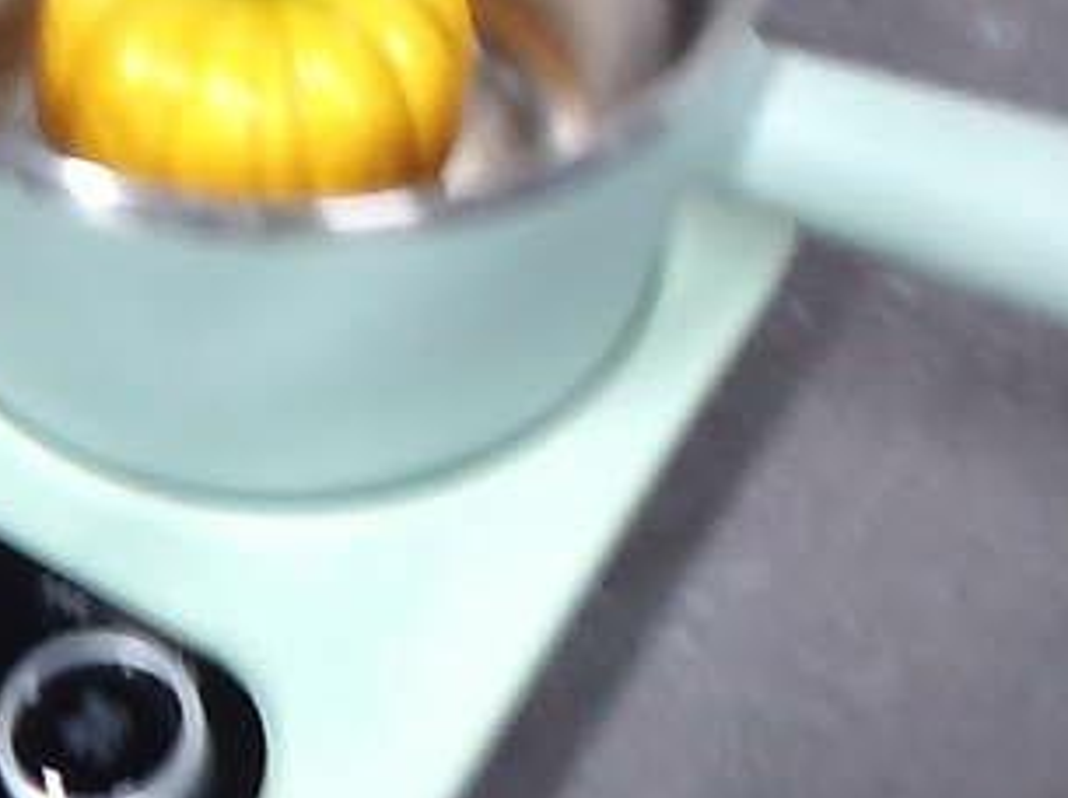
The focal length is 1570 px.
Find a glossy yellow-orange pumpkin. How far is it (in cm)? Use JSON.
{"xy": [257, 26], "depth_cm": 27.5}
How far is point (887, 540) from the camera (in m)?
0.359
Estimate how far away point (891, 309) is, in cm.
38.9
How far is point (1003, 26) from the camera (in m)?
0.435
